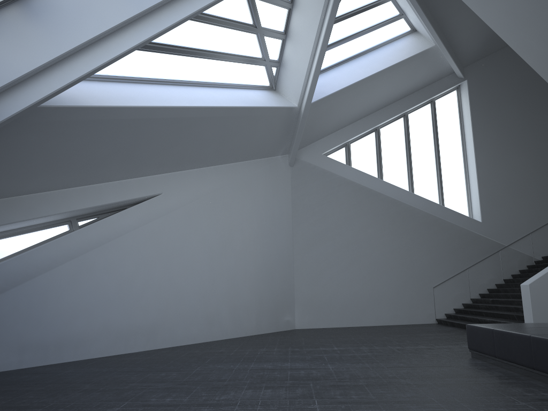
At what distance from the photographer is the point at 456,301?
17.4 m

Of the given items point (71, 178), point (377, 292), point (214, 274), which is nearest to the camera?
point (71, 178)

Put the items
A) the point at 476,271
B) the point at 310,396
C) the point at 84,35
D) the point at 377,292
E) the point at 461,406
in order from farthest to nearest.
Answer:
the point at 476,271, the point at 377,292, the point at 84,35, the point at 310,396, the point at 461,406

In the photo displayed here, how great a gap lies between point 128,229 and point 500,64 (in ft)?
55.9

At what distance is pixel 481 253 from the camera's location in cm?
1801

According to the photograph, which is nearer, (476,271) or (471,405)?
(471,405)

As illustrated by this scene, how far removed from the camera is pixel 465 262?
17.8 m

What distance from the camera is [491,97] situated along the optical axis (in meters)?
19.5

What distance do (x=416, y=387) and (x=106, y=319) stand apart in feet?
21.3

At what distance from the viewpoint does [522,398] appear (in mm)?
5170

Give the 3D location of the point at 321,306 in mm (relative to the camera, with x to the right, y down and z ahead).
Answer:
(1607, 3441, 16105)

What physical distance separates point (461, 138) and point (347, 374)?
15.1 m

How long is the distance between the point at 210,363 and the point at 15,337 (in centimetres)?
338

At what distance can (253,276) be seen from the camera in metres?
14.1

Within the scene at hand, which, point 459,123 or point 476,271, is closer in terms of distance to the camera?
point 476,271

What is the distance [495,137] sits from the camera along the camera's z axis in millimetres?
19145

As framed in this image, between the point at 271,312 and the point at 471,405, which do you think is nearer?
the point at 471,405

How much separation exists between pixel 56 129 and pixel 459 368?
26.0 ft

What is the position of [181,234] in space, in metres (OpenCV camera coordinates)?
(-2.32, 0.71, 11.84)

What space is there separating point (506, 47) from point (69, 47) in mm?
18625

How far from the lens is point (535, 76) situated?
20.2 meters

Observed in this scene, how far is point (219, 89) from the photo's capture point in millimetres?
12971

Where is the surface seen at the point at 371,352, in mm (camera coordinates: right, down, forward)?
(1912, 2886, 9290)
